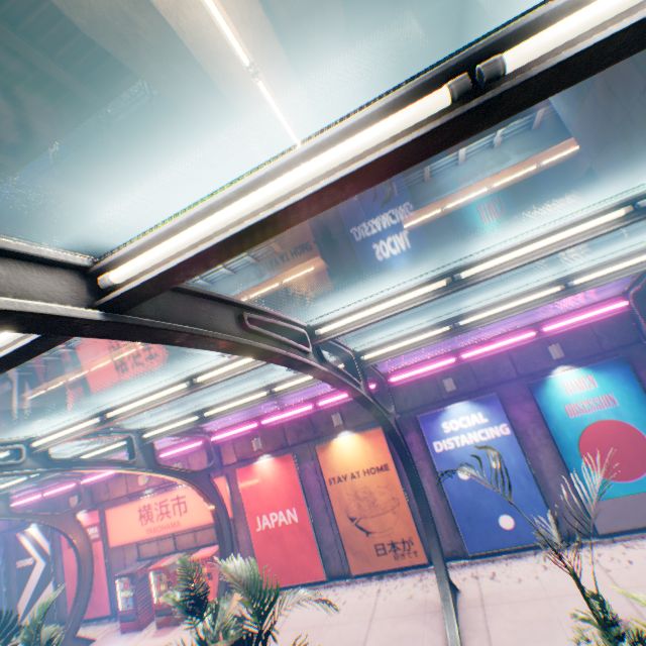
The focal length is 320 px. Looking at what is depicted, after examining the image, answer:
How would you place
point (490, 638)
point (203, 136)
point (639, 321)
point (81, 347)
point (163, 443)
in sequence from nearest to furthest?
point (490, 638) < point (639, 321) < point (203, 136) < point (163, 443) < point (81, 347)

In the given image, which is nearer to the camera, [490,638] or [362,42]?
[490,638]

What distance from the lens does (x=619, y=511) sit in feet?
29.2

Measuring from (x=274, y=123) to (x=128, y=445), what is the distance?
980 centimetres

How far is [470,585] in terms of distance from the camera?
29.3ft

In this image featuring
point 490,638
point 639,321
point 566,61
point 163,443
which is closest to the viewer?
point 566,61

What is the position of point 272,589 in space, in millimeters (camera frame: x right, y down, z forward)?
(-992, 5195, 6285)

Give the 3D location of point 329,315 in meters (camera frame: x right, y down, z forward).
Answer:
(0.71, -0.82, 34.81)

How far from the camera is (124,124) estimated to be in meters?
12.0

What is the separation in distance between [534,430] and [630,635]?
6106 mm

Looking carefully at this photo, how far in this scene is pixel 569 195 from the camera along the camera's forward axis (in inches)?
780

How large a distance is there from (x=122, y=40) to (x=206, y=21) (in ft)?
5.94

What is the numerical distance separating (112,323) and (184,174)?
39.3ft

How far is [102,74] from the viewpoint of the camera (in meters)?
8.62

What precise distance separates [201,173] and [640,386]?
1608cm

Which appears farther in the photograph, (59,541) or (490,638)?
(59,541)

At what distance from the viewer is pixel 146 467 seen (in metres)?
9.70

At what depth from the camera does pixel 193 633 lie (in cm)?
652

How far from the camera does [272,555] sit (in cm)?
1201

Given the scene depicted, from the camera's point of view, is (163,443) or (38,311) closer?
(38,311)

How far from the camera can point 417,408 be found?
1116cm

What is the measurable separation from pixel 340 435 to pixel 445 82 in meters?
11.7

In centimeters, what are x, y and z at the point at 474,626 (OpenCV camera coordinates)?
(355, 709, 755)
